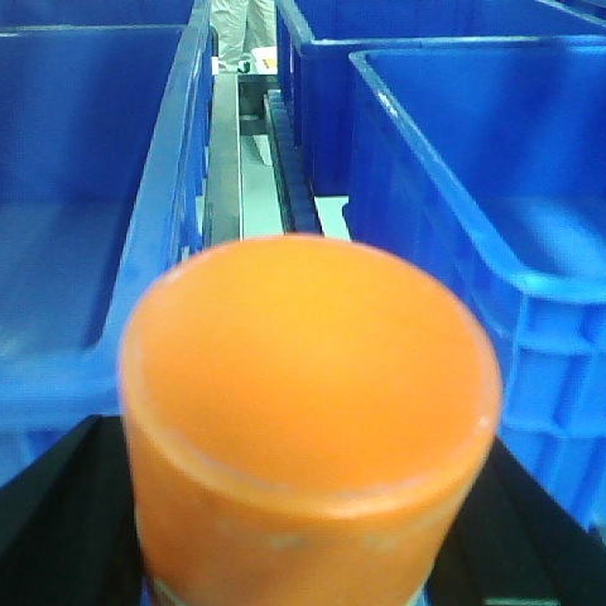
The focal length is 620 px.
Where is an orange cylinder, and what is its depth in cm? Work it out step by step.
Location: (311, 388)
Edges: (125, 421), (496, 421)
Span in the image = 496 - 125 = 371 px
Physical span ≈ 4.4 cm
Distance from the camera = focal length × physical span / span in the image = 620 × 4.4 / 371 = 7.4 cm
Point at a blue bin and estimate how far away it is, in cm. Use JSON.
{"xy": [522, 171], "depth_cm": 66.1}
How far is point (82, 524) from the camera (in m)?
0.08
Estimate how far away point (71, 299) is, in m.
0.51
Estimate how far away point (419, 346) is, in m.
0.08
